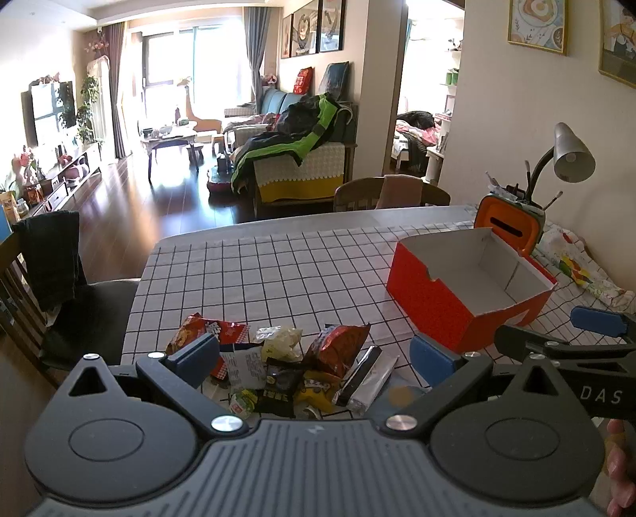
The depth of the grid-patterned table seen at <278, 271> is 0.59 metres.
Measured in 3D, the distance from the spot at <274, 113> to the grid-patterned table seen at <278, 271> is 3.05 metres.
In camera coordinates, the spot at <211, 193> has a depth of 2.74 metres.
Between the spot at <274, 113> and the spot at <87, 231>, the more distant from the lens is the spot at <274, 113>.
